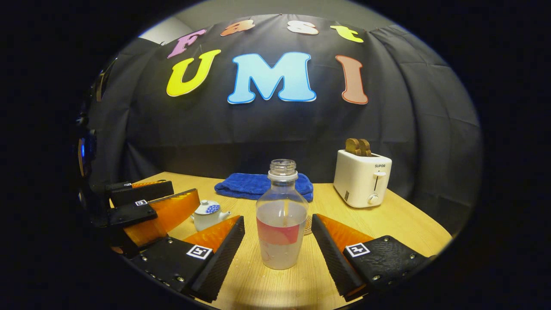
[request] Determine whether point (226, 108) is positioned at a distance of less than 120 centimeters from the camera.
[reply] Yes
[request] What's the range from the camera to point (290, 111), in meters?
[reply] 0.495 meters
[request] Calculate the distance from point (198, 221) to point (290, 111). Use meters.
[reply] 0.490 meters
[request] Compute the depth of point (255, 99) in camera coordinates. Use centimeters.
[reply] 48.7 centimeters
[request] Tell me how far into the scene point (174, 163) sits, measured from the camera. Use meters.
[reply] 0.583 meters
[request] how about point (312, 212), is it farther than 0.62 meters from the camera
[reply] No
